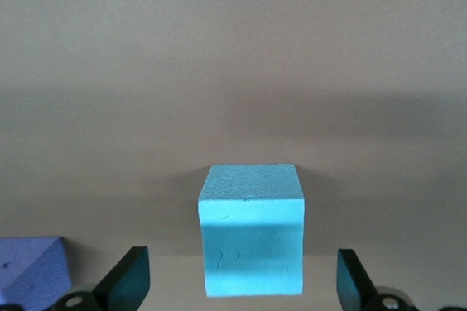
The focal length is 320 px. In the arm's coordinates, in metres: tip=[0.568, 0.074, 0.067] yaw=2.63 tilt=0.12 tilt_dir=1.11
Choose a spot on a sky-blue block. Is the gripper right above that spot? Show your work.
Sky-blue block: pixel (251, 203)
Where the gripper would land: (247, 238)
Error right in the picture ≈ 0.002 m
Error up in the picture ≈ 0.021 m
Picture right, in the arm's axes = (cos(yaw), sin(yaw)) = (cos(2.63), sin(2.63)) = (-0.872, 0.490)
Picture up, in the arm's axes = (-sin(yaw), cos(yaw)) = (-0.490, -0.872)
Move = error right * picture right + error up * picture up = 0.002 * (-0.872, 0.490) + 0.021 * (-0.490, -0.872) = (-0.012, -0.017) m
New position = tip + move = (0.568, 0.074) + (-0.012, -0.017) = (0.556, 0.057) m
Length of the move = sqrt((-0.012)^2 + (-0.017)^2) = 0.021 m
Lined up (within 0.02 m)? 0.021 >= 0.02, so no
